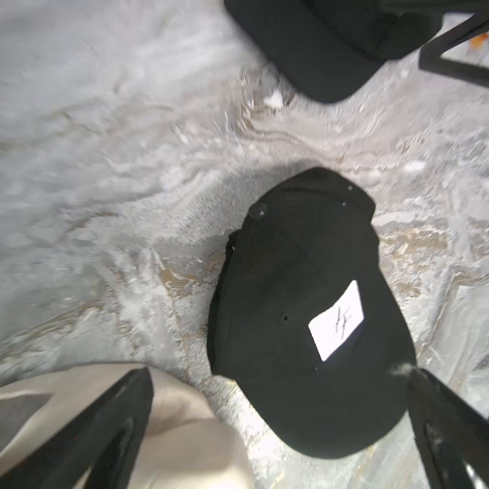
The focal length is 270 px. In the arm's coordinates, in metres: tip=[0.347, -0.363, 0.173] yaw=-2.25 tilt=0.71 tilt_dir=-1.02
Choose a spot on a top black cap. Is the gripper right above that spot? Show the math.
Top black cap: pixel (309, 337)
Spot straight below the gripper: (244, 342)
Gap right in the picture ≈ 0.048 m
Gap up in the picture ≈ 0.000 m
Picture right, in the arm's axes = (cos(yaw), sin(yaw)) = (cos(-2.25), sin(-2.25)) = (-0.628, -0.778)
Picture up, in the arm's axes = (-sin(yaw), cos(yaw)) = (0.778, -0.628)
Move = gap right × picture right + gap up × picture up = 0.048 × (-0.628, -0.778) + 0.000 × (0.778, -0.628) = (-0.030, -0.037) m
New position = tip + move = (0.347, -0.363) + (-0.030, -0.037) = (0.317, -0.400) m
Distance to move = √((-0.030)² + (-0.037)²) = 0.048 m
Lined up (within 0.02 m)? 0.048 ≥ 0.02, so no
